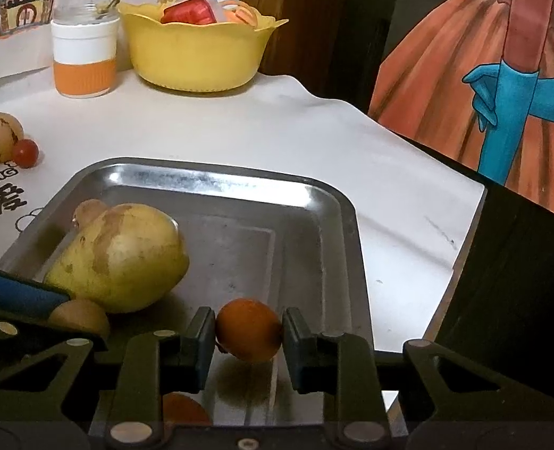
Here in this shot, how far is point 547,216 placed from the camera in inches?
25.16

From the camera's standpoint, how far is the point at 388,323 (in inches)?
8.84

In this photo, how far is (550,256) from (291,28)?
65.5 cm

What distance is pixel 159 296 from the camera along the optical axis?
18.1 centimetres

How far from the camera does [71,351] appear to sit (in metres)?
0.08

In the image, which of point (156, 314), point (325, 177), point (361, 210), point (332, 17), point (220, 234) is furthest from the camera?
point (332, 17)

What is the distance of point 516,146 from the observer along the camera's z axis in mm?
621

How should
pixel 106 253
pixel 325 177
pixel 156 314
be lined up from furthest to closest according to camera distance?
pixel 325 177, pixel 156 314, pixel 106 253

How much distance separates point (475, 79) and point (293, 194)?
1.728 feet

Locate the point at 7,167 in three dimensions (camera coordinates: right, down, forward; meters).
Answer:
(-0.225, -0.049, 0.276)

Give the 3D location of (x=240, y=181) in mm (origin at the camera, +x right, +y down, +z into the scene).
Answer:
(-27, -32, 291)

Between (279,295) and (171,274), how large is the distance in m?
0.07

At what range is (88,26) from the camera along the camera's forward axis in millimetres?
356

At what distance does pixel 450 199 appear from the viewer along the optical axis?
378 mm

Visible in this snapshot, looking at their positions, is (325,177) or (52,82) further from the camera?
(52,82)

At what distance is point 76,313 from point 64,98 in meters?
0.37

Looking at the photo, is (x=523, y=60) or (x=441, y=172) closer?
(x=441, y=172)

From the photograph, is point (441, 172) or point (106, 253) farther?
point (441, 172)

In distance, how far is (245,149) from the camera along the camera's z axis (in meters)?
0.38

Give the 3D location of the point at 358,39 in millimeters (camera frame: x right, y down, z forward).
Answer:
(160, -355, 693)

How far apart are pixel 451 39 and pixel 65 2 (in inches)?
24.12

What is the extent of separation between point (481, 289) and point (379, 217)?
0.60m

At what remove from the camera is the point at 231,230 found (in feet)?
0.86
